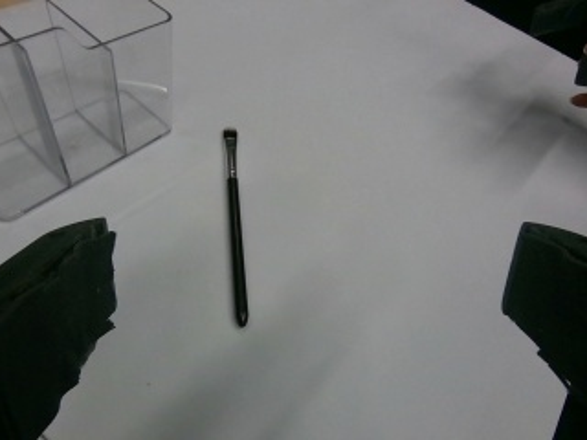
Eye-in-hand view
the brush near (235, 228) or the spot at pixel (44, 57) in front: The spot at pixel (44, 57).
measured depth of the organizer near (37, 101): 19 centimeters.
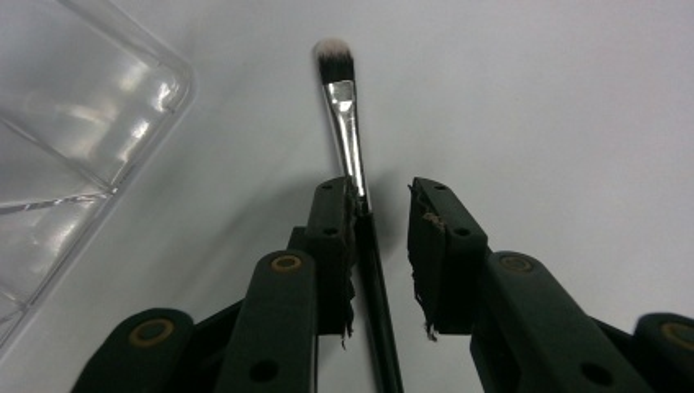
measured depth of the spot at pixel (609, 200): 12 centimeters.
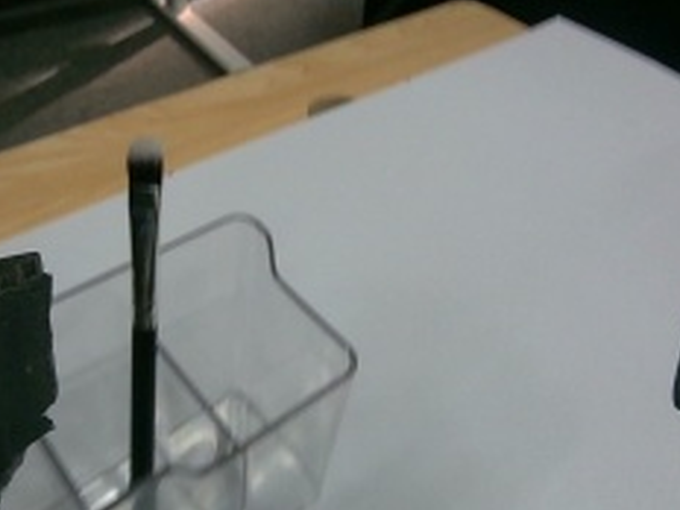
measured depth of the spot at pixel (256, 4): 192 centimeters.
